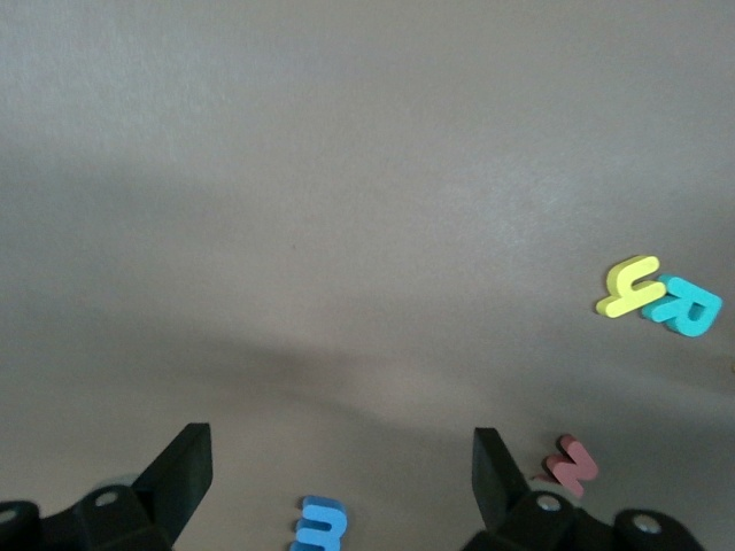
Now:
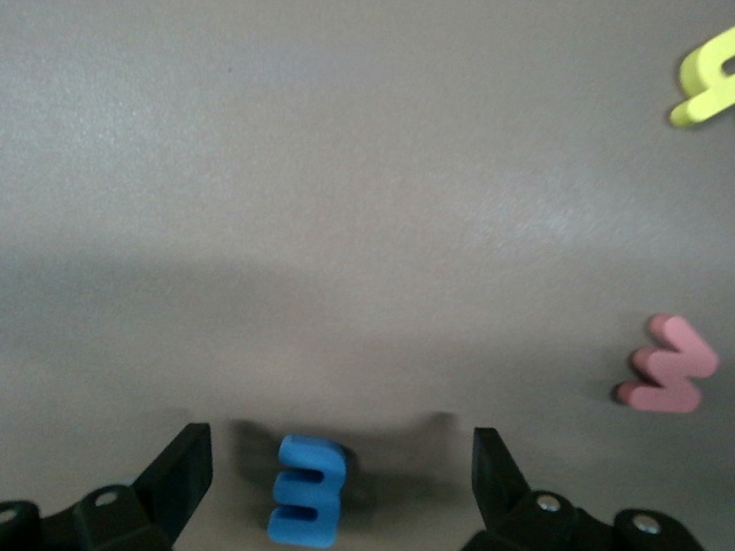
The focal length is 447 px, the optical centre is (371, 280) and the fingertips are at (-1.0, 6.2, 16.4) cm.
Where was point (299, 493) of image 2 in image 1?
[312, 536]
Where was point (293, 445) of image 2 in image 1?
[309, 505]
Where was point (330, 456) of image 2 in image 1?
[336, 513]
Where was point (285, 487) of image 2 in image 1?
[302, 532]
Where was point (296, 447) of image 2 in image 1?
[312, 506]
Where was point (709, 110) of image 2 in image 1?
[619, 312]
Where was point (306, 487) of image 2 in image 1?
[317, 533]
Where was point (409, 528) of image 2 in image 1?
out of view
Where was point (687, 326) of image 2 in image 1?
[583, 448]
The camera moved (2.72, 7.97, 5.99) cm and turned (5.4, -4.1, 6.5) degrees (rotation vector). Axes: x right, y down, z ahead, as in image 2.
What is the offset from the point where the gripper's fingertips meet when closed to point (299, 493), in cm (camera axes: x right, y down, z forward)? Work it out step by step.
Same point in image 1: (312, 536)
Lens distortion: small
Without the rotation = (312, 536) rotated by (-5.4, 4.1, -6.5) degrees = (375, 597)
Shift in y = 597 - 493 = 104 px
Pixels from centre = 597 - 280 = 317 px
Depth = (focal length * move down - pixels from centre * move ahead) / shift = (447 * 7.97 - 317 * 5.99) / 104 = (3562.59 - 1898.83) / 104 = 1663.76 / 104 = 16.0 cm
Right of the camera = (x - centre x) * depth / focal length = (299 - 371) * 16.0 / 447 = -2.6 cm
Down from the camera = (y - centre y) * depth / focal length = (493 - 280) * 16.0 / 447 = 7.6 cm
From the fingertips = (right, down, depth) - fingertips = (-2.6, 7.6, 16.0) - (-1.0, 6.2, 16.4) = (-1.6, 1.4, -0.4) cm
Would closing now pinch that exact spot? maybe
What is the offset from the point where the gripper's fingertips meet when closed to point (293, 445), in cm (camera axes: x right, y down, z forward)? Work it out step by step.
Same point in image 1: (309, 505)
Lens distortion: small
Without the rotation = (309, 505) rotated by (-5.4, 4.1, -6.5) degrees = (368, 563)
Shift in y = 563 - 445 = 118 px
Pixels from centre = 563 - 280 = 283 px
Depth = (focal length * move down - pixels from centre * move ahead) / shift = (447 * 7.97 - 283 * 5.99) / 118 = (3562.59 - 1695.17) / 118 = 1867.42 / 118 = 15.8 cm
Right of the camera = (x - centre x) * depth / focal length = (293 - 371) * 15.8 / 447 = -2.8 cm
Down from the camera = (y - centre y) * depth / focal length = (445 - 280) * 15.8 / 447 = 5.8 cm
From the fingertips = (right, down, depth) - fingertips = (-2.8, 5.8, 15.8) - (-1.0, 6.2, 16.4) = (-1.8, -0.4, -0.6) cm
Would closing now pinch that exact spot? yes
